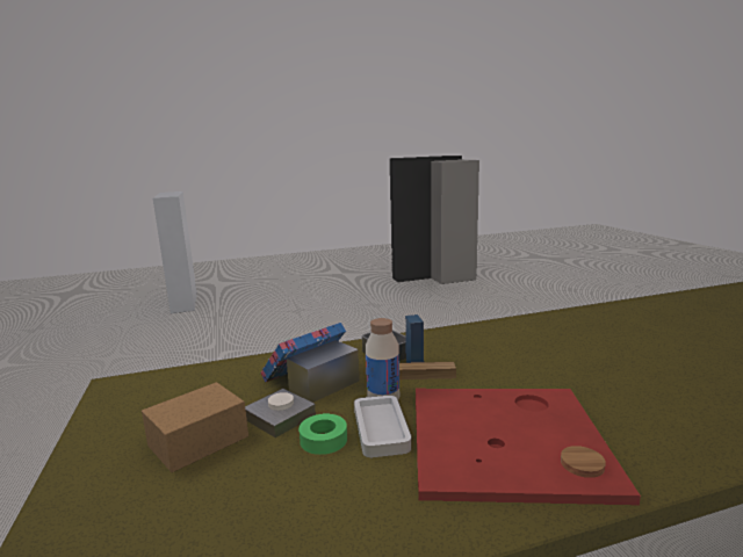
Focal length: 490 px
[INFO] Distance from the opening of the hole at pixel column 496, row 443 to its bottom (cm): 0.8
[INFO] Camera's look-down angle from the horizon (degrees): 16
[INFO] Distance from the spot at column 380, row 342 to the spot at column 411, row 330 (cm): 10.9
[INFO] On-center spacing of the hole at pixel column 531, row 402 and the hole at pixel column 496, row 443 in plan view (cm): 11.1
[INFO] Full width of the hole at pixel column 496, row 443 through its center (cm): 2.0
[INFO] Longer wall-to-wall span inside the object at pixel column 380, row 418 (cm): 9.7
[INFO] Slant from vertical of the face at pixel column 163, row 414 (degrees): 90
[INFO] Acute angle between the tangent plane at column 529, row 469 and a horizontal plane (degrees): 0
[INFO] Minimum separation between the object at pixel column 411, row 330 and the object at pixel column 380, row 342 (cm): 6.6
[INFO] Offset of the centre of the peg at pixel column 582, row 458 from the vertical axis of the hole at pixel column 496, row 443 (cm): 9.3
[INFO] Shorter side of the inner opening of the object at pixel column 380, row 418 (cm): 4.5
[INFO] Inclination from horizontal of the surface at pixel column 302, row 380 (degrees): 90
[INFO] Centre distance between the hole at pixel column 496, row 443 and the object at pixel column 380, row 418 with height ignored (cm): 14.3
